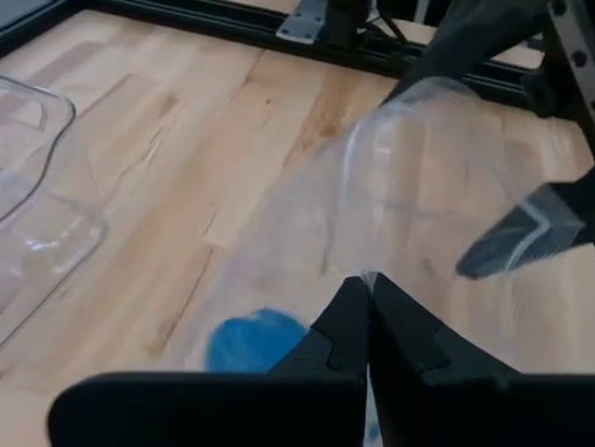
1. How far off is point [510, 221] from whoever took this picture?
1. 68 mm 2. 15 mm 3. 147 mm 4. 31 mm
3
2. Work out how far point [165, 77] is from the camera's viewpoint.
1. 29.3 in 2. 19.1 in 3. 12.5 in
2
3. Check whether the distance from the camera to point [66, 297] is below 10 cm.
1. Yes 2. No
2
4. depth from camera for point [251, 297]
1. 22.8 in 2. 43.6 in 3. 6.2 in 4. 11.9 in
4
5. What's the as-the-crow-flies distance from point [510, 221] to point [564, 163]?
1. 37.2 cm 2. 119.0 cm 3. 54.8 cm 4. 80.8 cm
1
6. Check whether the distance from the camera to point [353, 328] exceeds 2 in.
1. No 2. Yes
2
